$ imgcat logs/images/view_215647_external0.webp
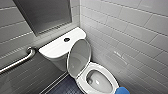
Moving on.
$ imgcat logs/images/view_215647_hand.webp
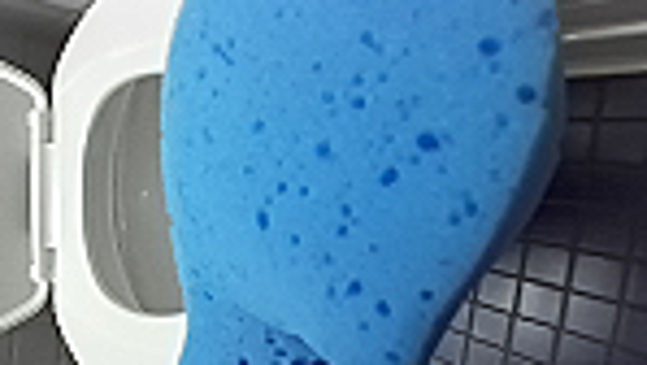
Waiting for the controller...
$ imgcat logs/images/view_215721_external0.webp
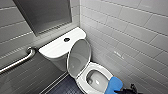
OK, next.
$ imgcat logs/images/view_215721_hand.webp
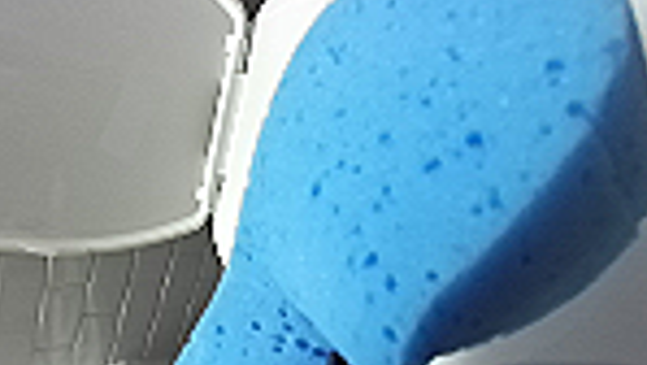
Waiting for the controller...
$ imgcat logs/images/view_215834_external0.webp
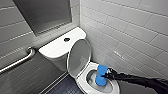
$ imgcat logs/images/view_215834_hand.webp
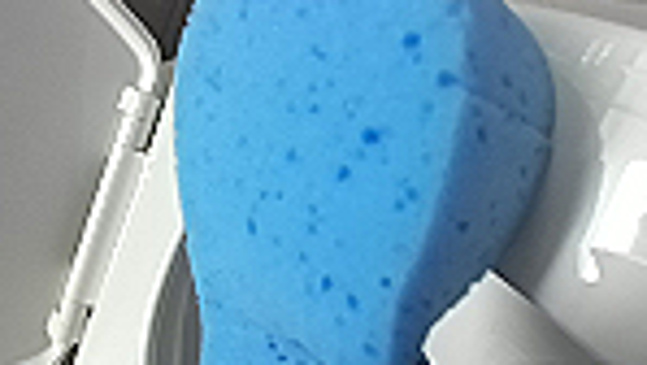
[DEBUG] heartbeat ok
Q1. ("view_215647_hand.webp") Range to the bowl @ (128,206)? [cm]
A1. Relative to the camera, the bowl @ (128,206) sits at a depth of 46.8 centimeters.

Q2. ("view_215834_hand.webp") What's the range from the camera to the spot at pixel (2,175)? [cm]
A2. Measured from the camera, the spot at pixel (2,175) is 24.9 centimeters away.

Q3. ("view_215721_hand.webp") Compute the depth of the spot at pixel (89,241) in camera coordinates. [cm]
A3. From the lens, the spot at pixel (89,241) is about 42.9 centimeters away.

